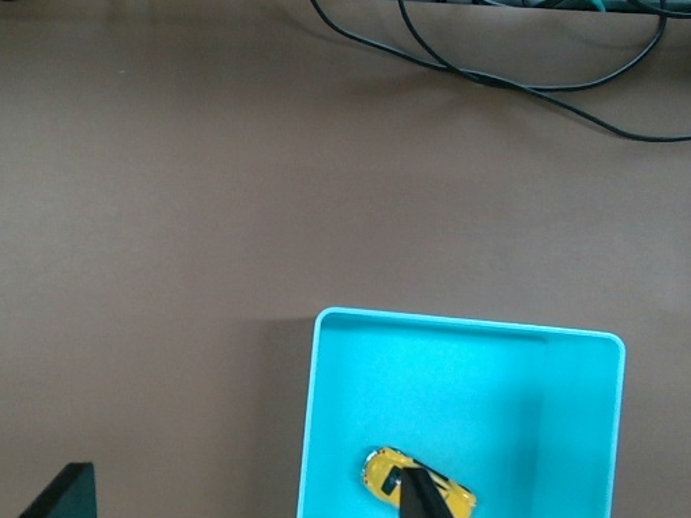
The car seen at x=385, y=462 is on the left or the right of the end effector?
right
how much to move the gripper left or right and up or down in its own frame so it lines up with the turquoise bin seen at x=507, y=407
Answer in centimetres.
right by 22.6 centimetres, down by 9.1 centimetres
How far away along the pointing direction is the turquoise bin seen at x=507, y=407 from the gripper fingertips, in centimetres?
32.1 centimetres
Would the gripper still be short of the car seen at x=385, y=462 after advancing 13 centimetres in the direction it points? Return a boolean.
true
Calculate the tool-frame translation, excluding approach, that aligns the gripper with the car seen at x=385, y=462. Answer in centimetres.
right by 10.4 centimetres, down by 13.3 centimetres
